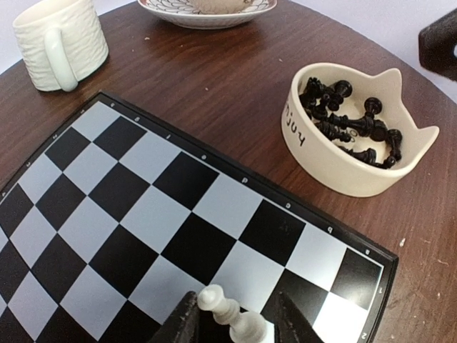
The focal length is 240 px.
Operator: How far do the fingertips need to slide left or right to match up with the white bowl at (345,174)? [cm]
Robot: Right by 7.6 centimeters.
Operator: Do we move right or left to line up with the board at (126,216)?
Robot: Left.
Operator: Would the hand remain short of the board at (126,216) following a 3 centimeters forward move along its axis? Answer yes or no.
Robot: Yes.
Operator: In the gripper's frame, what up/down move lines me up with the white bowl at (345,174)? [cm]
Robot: Up by 2.4 centimeters.
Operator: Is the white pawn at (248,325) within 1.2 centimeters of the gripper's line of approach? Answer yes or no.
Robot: No.
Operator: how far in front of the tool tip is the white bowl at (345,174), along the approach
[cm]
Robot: Roughly 8.2 centimeters.
